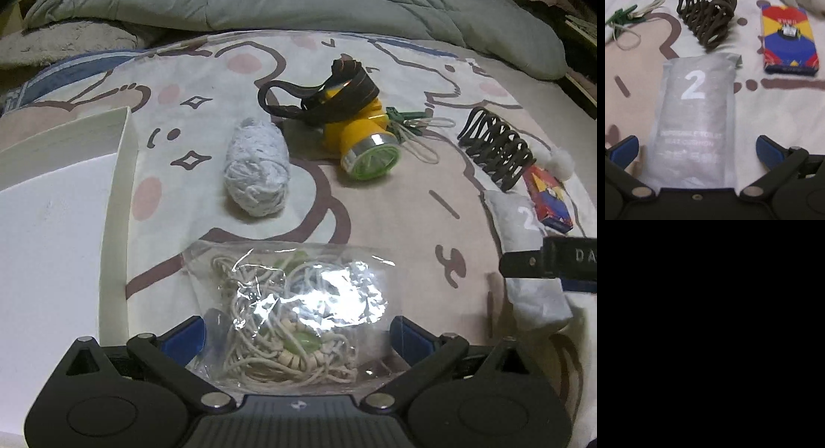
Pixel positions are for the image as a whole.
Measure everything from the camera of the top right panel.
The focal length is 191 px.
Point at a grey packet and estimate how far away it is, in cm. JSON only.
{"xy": [695, 117], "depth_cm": 16.1}
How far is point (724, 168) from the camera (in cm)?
14.7
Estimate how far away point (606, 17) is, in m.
0.269
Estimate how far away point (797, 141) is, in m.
0.150
